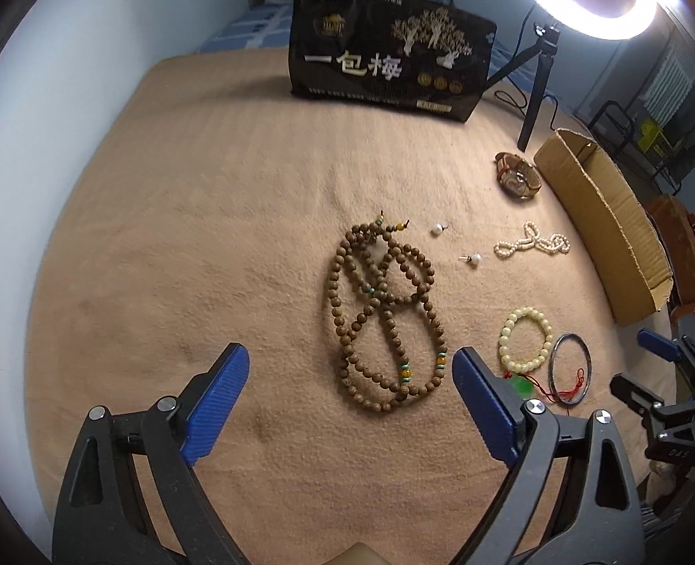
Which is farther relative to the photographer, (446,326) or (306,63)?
(306,63)

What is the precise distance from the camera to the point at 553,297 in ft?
0.685

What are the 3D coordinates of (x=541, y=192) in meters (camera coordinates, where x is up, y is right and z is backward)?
(0.109, 0.240, -0.265)

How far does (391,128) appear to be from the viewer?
0.266 metres

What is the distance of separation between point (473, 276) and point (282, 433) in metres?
0.182

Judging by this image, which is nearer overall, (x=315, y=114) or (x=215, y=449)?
(x=215, y=449)

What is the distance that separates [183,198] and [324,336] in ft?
0.556

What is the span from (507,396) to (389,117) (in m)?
0.305

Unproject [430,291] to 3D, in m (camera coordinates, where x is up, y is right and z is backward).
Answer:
(-0.007, 0.062, -0.197)

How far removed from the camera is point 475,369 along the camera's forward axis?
9.2 cm

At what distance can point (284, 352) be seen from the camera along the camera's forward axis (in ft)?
0.558

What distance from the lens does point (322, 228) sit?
0.679 ft

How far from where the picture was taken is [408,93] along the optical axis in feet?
0.864

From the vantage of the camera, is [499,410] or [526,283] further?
[526,283]

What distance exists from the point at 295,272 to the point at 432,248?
0.108 m

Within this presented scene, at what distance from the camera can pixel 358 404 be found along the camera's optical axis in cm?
16.3

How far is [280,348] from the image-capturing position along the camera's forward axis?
6.72 inches
